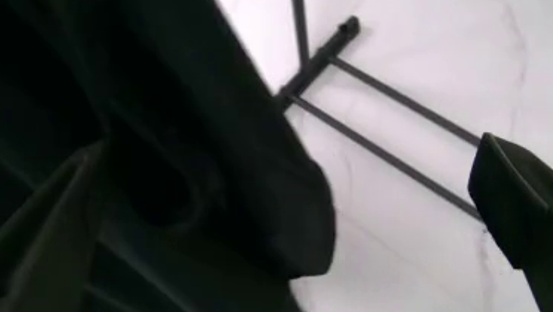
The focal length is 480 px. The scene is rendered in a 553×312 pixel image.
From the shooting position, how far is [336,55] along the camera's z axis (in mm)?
1204

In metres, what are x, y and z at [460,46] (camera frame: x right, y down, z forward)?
(0.441, -0.264, 1.181)

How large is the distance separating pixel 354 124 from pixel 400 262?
12.99 inches

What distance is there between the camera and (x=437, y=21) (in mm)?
1223

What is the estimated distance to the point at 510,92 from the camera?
1109 millimetres

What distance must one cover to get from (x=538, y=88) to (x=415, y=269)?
514 millimetres

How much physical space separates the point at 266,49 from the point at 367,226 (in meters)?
0.530

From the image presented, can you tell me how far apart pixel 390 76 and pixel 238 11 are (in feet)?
1.482

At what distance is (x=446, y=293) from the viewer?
0.930 metres

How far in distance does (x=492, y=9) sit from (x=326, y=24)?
0.411 meters

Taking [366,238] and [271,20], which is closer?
[366,238]

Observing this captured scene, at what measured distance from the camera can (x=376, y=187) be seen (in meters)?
1.043

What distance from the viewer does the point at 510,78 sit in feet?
3.696

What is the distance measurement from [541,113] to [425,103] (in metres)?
0.246

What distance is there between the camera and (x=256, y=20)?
1297 mm

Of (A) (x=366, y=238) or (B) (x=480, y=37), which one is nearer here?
(A) (x=366, y=238)

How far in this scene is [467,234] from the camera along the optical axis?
3.201ft

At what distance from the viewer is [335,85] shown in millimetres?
1172

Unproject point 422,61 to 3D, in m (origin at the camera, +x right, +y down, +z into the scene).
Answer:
(0.350, -0.227, 1.175)

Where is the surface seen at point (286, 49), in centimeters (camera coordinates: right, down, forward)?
(2.3, -27.2, 124.1)
